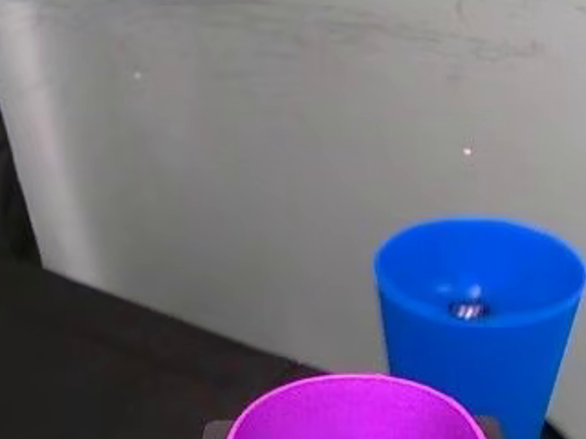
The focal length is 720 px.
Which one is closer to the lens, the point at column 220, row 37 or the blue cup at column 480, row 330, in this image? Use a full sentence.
The point at column 220, row 37 and the blue cup at column 480, row 330 differ in depth, and the closer of them is the blue cup at column 480, row 330.
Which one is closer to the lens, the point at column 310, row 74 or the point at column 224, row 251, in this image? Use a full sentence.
The point at column 310, row 74 and the point at column 224, row 251 differ in depth, and the closer of them is the point at column 310, row 74.
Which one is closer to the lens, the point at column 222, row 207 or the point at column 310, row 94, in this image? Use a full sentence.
The point at column 222, row 207 and the point at column 310, row 94 differ in depth, and the closer of them is the point at column 310, row 94.
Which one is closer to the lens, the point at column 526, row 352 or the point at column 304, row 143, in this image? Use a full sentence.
The point at column 526, row 352 and the point at column 304, row 143 differ in depth, and the closer of them is the point at column 526, row 352.
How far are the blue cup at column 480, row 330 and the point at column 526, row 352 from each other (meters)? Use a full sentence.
The vector from the blue cup at column 480, row 330 to the point at column 526, row 352 has a length of 0.016 meters.
